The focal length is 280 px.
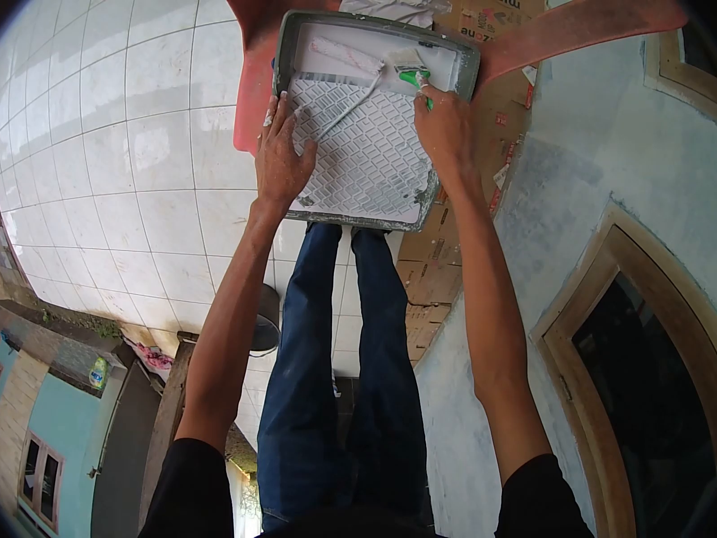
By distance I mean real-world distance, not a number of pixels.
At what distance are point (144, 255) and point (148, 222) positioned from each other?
0.20 meters

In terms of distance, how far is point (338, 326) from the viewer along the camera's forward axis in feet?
4.48

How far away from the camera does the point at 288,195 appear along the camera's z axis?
338 millimetres

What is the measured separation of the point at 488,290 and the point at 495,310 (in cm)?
2.3

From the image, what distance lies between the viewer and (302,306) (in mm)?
562

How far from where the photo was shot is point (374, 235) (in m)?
0.88

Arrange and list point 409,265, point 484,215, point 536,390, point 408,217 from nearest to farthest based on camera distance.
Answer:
point 484,215 → point 408,217 → point 536,390 → point 409,265

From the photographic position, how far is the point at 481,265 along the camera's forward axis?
28.7 cm

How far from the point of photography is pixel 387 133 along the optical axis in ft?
1.34

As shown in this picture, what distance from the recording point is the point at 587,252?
0.54 meters

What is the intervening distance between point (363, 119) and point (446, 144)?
0.18 m

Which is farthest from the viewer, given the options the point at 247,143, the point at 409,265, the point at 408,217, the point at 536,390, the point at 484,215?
the point at 409,265

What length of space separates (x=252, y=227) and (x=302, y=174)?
0.10 m

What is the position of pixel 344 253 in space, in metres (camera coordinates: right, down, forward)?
(-0.055, -0.062, 1.125)

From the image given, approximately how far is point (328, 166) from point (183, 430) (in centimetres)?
42.8

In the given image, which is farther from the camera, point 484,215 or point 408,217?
point 408,217

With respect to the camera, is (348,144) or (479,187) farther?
(348,144)

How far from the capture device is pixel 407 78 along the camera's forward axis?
32.2 cm

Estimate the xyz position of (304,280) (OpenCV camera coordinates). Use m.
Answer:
(-0.121, 0.026, 0.608)

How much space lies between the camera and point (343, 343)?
1.43 meters

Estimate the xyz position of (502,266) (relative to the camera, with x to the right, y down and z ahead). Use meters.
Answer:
(0.164, -0.004, 0.284)

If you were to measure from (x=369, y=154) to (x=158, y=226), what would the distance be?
0.98 metres
